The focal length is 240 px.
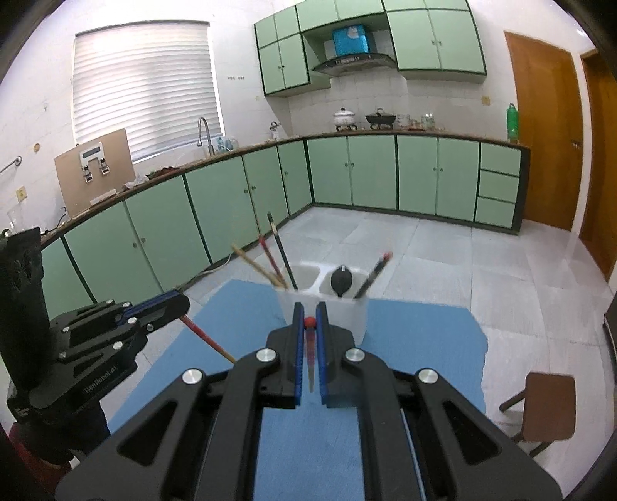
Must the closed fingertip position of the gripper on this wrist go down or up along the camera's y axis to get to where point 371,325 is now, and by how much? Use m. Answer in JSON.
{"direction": "down", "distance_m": 0.100}

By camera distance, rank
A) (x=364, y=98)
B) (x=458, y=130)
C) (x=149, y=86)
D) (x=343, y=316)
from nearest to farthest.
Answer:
1. (x=343, y=316)
2. (x=149, y=86)
3. (x=458, y=130)
4. (x=364, y=98)

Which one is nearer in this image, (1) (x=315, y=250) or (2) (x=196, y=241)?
(2) (x=196, y=241)

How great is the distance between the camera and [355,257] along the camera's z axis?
5.132 ft

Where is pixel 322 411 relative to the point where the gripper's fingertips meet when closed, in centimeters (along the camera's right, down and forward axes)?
(1.8, 19.2, 15.3)

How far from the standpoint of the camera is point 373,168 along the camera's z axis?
6.462 feet

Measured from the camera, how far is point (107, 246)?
951mm

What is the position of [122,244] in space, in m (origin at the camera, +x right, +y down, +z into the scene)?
(-1.061, -0.043, 1.033)

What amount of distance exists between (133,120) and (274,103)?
1.68 meters

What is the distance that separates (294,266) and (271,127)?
7.972ft

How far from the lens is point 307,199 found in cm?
242.2

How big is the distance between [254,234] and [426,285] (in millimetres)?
1320

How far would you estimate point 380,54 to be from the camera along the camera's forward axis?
1411 mm

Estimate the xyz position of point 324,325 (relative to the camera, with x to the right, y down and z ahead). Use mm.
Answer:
(7, 31, 98)

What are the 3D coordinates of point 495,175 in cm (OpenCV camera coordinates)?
(146.6, -60.3, 135.6)

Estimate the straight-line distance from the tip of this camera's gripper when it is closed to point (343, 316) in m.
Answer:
0.22

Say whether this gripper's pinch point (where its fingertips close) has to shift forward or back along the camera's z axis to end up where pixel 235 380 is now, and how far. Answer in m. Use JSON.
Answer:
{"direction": "back", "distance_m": 0.070}

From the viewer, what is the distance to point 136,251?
111.6 centimetres

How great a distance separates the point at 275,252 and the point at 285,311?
1387 mm

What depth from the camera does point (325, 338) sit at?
8.7cm

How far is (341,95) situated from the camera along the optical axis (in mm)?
2199

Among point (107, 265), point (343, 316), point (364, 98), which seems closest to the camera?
point (343, 316)

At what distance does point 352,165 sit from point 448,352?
2014 millimetres

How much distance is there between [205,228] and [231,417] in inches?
63.93

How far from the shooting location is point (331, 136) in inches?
80.06

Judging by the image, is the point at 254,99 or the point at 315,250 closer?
the point at 315,250
